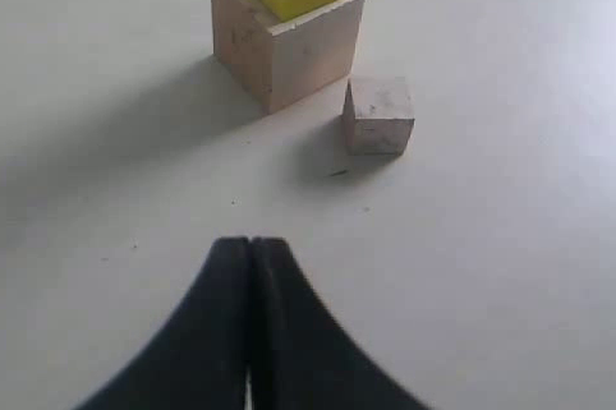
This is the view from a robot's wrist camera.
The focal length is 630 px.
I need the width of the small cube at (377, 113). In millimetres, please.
The small cube at (377, 113): about 49 mm.
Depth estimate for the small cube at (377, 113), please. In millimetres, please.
421 mm from the camera.
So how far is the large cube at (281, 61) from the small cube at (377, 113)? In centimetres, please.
I'd say 7.4 cm.
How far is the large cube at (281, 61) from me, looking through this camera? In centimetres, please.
43.3 cm or so.
